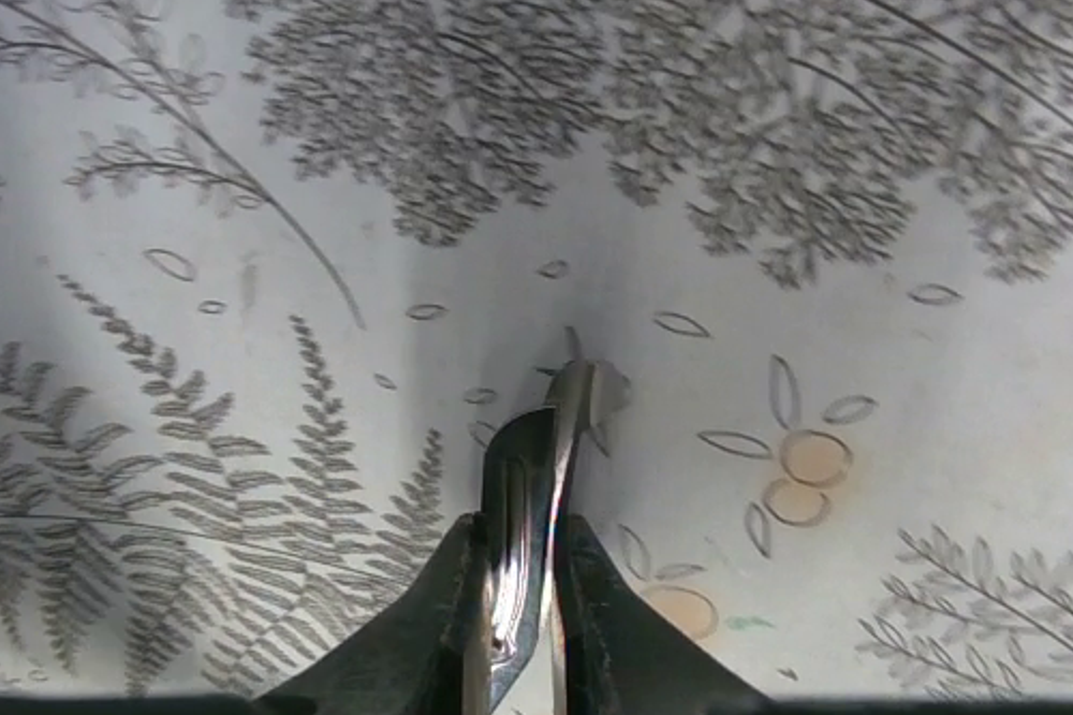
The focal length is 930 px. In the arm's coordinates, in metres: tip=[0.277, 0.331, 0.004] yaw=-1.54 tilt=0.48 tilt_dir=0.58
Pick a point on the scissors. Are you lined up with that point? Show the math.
Scissors: pixel (541, 451)
Where the gripper would land: (528, 526)
Offset right in the image ~ 0.001 m
Offset up in the image ~ 0.014 m
Image right, in the arm's axes = (cos(yaw), sin(yaw)) = (cos(-1.54), sin(-1.54)) = (0.031, -1.000)
Image up, in the arm's axes = (-sin(yaw), cos(yaw)) = (1.000, 0.031)
Move = offset right * image right + offset up * image up = 0.001 * (0.031, -1.000) + 0.014 * (1.000, 0.031) = (0.014, -0.001) m
Goal = tip + move = (0.277, 0.331) + (0.014, -0.001) = (0.291, 0.330) m
Length of the move = sqrt(0.014**2 + (-0.001)**2) = 0.014 m
Lined up (within 0.02 m)? 0.014 < 0.02, so yes
